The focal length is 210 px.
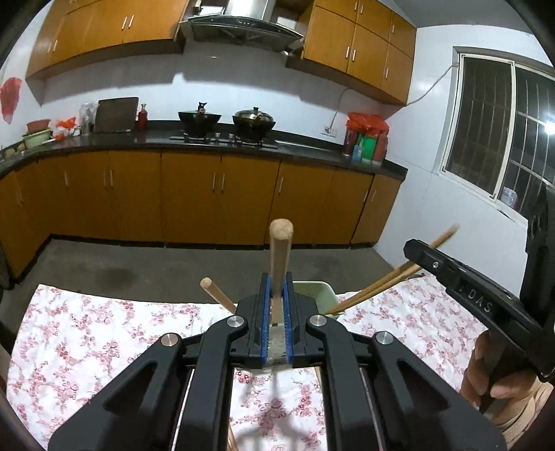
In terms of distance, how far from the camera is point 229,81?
1445 millimetres

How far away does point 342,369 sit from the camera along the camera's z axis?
0.054 meters

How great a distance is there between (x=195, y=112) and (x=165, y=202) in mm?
612

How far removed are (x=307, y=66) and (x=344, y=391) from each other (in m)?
1.899

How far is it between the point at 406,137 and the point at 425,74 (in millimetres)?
705

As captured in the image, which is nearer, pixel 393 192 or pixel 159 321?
pixel 159 321

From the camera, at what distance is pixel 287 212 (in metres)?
1.551

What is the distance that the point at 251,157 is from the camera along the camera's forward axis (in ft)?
4.199

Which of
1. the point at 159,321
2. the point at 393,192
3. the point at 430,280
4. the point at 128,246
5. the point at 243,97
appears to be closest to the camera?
the point at 159,321

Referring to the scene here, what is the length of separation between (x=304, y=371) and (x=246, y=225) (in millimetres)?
1272

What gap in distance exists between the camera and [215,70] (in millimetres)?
1366

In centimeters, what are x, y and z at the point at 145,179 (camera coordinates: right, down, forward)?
(-82.7, -29.0, 113.9)

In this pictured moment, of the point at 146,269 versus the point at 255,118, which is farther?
the point at 255,118

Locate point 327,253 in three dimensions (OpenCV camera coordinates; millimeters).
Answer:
(438, 247, 1827)

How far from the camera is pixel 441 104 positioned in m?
1.175

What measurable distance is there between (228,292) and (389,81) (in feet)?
6.998

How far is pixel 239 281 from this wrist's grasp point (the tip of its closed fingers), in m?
1.262

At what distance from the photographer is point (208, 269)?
1361 millimetres

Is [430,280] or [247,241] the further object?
[247,241]

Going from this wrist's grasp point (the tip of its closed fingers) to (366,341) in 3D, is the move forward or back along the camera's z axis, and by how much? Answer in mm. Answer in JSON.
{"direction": "back", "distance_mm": 59}

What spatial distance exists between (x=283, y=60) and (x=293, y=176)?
110.4 centimetres

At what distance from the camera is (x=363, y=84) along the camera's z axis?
1.450 metres

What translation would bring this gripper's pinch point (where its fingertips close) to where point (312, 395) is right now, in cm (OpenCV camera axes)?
(5.6, 23.4, 12.5)

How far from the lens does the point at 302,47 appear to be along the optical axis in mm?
1152

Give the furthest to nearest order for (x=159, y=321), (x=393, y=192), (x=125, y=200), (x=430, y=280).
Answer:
1. (x=393, y=192)
2. (x=125, y=200)
3. (x=430, y=280)
4. (x=159, y=321)

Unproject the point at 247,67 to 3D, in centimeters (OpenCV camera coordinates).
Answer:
(-24.7, -131.6, 142.0)

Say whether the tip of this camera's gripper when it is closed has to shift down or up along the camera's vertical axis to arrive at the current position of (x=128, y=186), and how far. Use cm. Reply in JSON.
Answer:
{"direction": "up", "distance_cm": 28.3}
